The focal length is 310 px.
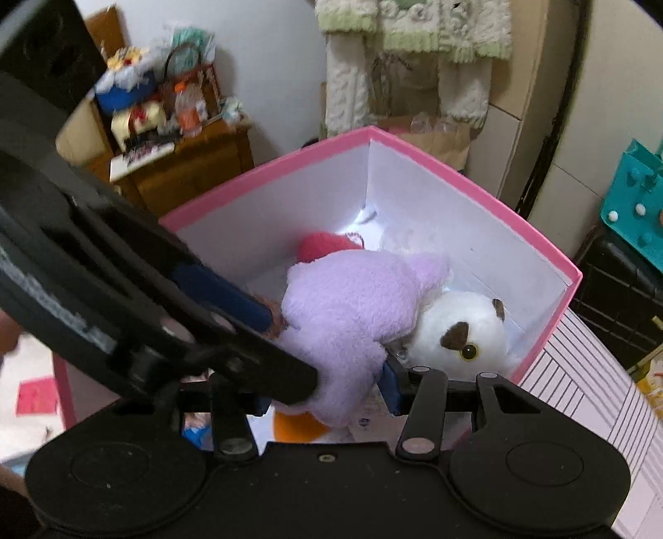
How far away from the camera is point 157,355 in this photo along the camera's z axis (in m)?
0.05

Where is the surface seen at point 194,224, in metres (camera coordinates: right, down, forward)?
(-0.091, -0.044, 0.197)

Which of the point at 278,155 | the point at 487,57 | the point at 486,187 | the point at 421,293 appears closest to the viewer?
the point at 421,293

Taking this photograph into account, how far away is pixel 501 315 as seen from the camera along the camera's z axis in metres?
0.17

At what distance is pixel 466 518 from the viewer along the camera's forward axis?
0.04m

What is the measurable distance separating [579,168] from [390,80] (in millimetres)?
813

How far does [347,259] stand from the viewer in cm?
15.6

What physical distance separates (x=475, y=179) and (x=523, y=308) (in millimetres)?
1081

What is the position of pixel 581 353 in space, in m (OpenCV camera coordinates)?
(0.250, 0.064, 0.220)

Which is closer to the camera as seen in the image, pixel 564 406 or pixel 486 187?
pixel 564 406

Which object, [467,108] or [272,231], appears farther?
[467,108]

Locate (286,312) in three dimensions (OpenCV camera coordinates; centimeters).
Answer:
(-1.9, 1.2, 15.0)

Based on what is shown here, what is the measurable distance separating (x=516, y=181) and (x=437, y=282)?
3.726ft

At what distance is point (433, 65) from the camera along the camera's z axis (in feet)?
2.85

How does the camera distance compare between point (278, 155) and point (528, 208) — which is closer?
point (528, 208)

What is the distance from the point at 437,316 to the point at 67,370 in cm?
22.7

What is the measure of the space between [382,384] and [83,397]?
16.7 cm

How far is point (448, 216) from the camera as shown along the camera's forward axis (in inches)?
8.67

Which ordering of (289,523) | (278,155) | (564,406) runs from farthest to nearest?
(278,155), (564,406), (289,523)

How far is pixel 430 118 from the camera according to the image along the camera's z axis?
0.88 meters

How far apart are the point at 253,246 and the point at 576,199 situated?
0.92 m

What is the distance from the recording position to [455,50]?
1.934 ft

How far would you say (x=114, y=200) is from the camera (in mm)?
119
